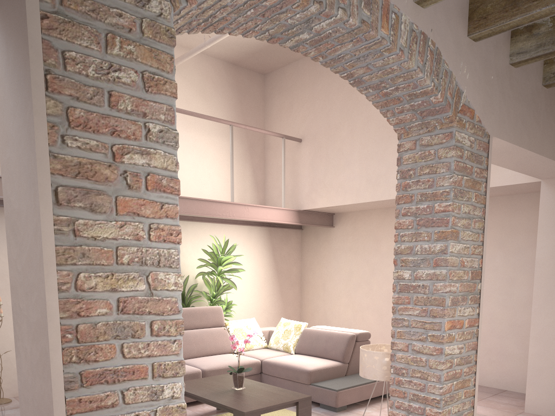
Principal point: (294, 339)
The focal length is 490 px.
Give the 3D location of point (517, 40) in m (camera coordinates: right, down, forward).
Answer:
(1.40, -1.87, 3.07)

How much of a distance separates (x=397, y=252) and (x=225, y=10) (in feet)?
5.67

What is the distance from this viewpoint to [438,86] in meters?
2.64

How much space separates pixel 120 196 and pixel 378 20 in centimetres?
154

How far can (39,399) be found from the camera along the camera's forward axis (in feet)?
5.10

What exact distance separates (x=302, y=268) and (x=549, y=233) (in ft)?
13.7

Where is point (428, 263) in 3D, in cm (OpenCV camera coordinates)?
(82, -46, 299)

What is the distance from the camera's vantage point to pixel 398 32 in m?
2.35

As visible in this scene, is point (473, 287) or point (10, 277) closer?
point (10, 277)

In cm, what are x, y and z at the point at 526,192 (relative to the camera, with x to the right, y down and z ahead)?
(250, -159, 531)

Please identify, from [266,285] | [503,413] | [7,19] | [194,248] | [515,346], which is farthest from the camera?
[266,285]

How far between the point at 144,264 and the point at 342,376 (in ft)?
13.1

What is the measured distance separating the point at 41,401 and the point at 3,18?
3.77 feet

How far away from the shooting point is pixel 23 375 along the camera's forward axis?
1666 mm

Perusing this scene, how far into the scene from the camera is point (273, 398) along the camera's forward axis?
404cm

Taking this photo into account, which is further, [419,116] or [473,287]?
[473,287]

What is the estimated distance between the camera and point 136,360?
1632 millimetres

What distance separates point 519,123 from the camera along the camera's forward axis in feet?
10.9

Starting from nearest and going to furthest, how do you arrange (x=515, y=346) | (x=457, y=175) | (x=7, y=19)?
(x=7, y=19) → (x=457, y=175) → (x=515, y=346)

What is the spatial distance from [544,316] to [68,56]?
450 centimetres

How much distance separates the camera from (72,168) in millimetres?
1424

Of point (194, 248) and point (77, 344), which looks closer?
point (77, 344)

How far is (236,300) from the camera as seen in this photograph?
7.29m
